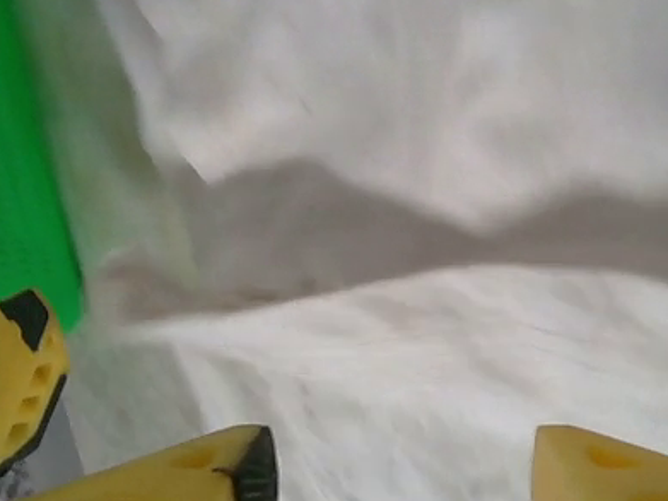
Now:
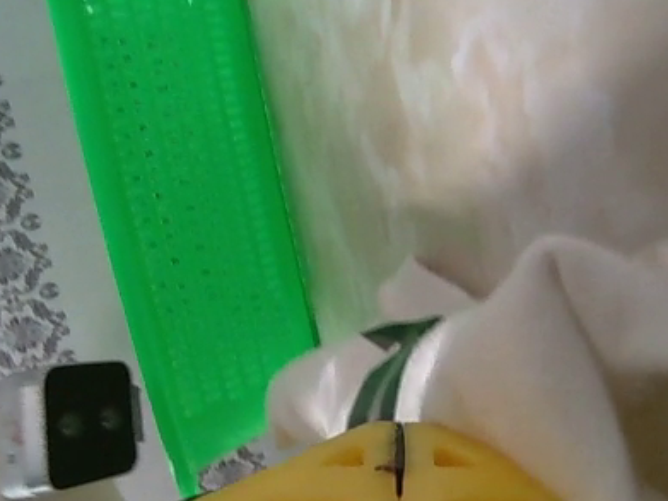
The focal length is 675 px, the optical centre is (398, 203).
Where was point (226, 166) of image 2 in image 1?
out of view
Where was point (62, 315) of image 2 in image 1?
out of view
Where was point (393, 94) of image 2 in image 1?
[166, 39]
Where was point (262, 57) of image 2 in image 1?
[13, 2]
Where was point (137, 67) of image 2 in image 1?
out of view
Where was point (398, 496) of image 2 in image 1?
on the gripper
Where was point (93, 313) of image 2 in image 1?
out of view
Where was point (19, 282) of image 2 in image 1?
out of view
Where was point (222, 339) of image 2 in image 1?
out of view
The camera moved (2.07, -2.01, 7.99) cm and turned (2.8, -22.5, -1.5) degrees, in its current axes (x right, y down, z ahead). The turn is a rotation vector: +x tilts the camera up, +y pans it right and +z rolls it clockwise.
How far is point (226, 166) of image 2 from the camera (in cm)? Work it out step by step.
Match in image 1: out of view, so can't triangulate
Depth ~ 37.4 cm
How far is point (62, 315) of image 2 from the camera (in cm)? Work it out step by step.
Match in image 1: out of view, so can't triangulate
Depth ~ 56.8 cm
